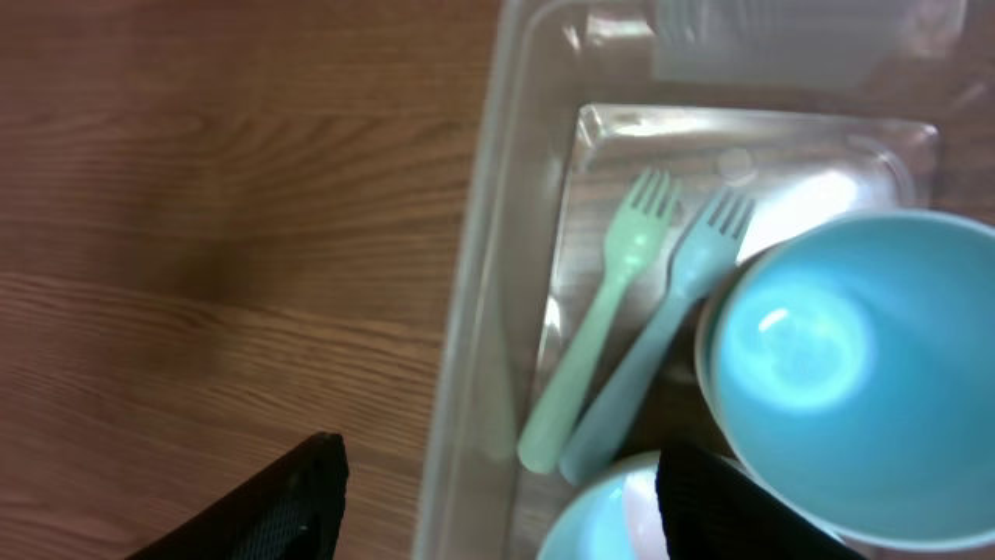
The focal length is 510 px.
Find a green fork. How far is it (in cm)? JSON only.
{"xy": [641, 223], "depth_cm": 24.9}
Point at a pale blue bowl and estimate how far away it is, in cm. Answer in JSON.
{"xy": [855, 341], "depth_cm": 17.6}
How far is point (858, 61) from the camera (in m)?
0.189
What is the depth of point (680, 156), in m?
0.247
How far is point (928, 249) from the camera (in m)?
0.127
